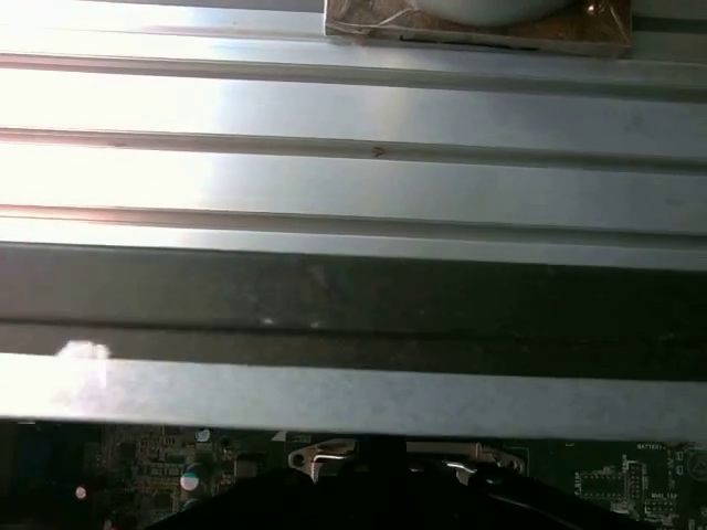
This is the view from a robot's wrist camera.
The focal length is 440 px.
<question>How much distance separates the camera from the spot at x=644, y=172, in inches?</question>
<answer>Approximately 9.0in.</answer>
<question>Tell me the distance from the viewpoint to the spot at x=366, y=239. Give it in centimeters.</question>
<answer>Depth: 22.2cm.</answer>
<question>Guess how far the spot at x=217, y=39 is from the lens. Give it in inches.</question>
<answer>About 9.0in from the camera.</answer>
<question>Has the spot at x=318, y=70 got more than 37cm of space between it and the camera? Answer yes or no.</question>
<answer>No</answer>
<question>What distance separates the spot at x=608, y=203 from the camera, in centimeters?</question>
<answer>Estimated at 22.4cm.</answer>
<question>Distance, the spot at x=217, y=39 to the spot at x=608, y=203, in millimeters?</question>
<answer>Around 221mm, point to point.</answer>
